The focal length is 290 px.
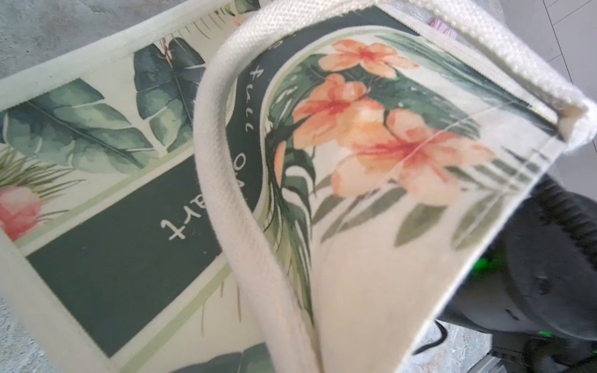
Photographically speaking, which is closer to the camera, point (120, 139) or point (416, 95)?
point (416, 95)

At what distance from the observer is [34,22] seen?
0.280 metres

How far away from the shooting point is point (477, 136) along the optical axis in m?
0.091

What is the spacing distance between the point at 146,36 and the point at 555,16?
81.5 cm

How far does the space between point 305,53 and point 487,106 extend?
9.0 centimetres

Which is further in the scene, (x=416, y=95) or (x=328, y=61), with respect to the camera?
(x=328, y=61)

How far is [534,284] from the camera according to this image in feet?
0.373

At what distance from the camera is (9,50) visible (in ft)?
0.881

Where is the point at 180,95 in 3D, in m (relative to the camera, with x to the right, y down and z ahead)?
(-0.111, -0.081, 0.290)

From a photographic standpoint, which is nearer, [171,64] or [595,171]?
[171,64]

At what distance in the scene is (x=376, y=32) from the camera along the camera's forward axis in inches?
5.74

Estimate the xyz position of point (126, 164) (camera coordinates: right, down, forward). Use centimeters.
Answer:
(-14.0, -1.6, 25.2)

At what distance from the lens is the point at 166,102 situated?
11.14 inches

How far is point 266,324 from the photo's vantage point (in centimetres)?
9.7

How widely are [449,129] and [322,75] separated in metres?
0.067

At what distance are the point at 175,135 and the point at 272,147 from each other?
0.543 ft

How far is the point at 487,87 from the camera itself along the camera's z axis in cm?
10.8
